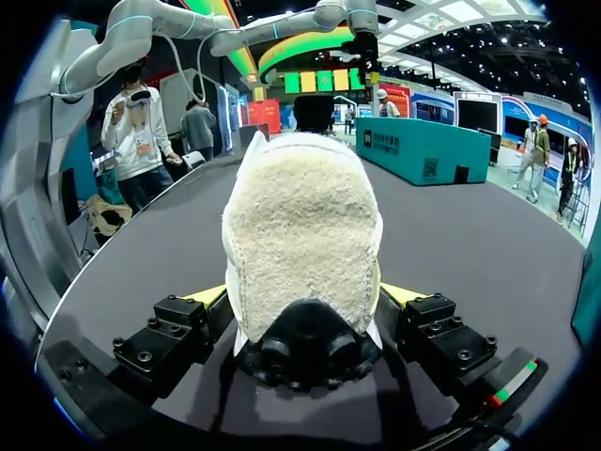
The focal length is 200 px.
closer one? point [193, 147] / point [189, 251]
point [189, 251]
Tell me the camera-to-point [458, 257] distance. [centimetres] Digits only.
16.5
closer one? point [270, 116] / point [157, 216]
point [157, 216]
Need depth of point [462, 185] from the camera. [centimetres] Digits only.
36.7
